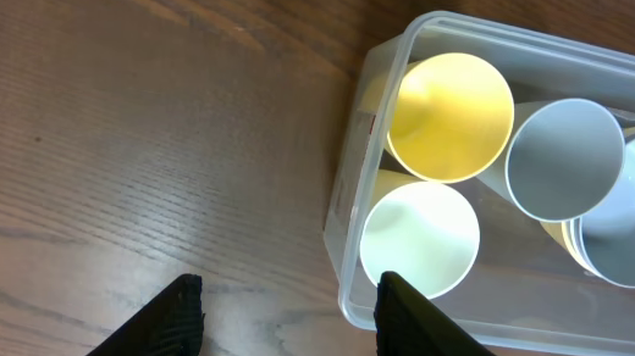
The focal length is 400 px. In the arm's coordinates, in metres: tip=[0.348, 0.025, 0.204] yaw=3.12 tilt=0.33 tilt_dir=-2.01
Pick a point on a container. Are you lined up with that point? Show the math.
Container: at (528, 304)
Spot straight below the gripper: (241, 153)
Offset right in the image: about 0.261 m
Offset up in the image: about -0.143 m
Image right, in the arm's axes = (cos(yaw), sin(yaw)) = (cos(3.12), sin(3.12)) = (-1.000, 0.022)
Image up, in the arm's axes = (-sin(yaw), cos(yaw)) = (-0.022, -1.000)
Move = offset right * image right + offset up * image up = 0.261 * (-1.000, 0.022) + (-0.143) * (-0.022, -1.000) = (-0.258, 0.149) m
Goal = tip + move = (0.348, 0.025) + (-0.258, 0.149) = (0.090, 0.174) m
Length of the move = sqrt((-0.258)^2 + 0.149^2) = 0.298 m
Lined up (within 0.02 m)? 0.298 >= 0.02, so no
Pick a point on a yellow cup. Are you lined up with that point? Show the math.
Yellow cup: at (449, 132)
Spot straight below the gripper: (241, 153)
Offset right in the image: about 0.143 m
Offset up in the image: about 0.021 m
Image right, in the arm's axes = (cos(yaw), sin(yaw)) = (cos(3.12), sin(3.12)) = (-1.000, 0.022)
Image up, in the arm's axes = (-sin(yaw), cos(yaw)) = (-0.022, -1.000)
Move = offset right * image right + offset up * image up = 0.143 * (-1.000, 0.022) + 0.021 * (-0.022, -1.000) = (-0.143, -0.018) m
Goal = tip + move = (0.348, 0.025) + (-0.143, -0.018) = (0.205, 0.007) m
Length of the move = sqrt((-0.143)^2 + (-0.018)^2) = 0.144 m
Lined up (within 0.02 m)? 0.144 >= 0.02, so no
